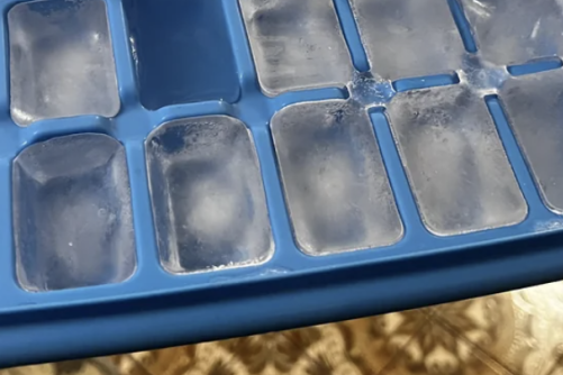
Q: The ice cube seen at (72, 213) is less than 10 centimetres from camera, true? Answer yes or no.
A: no
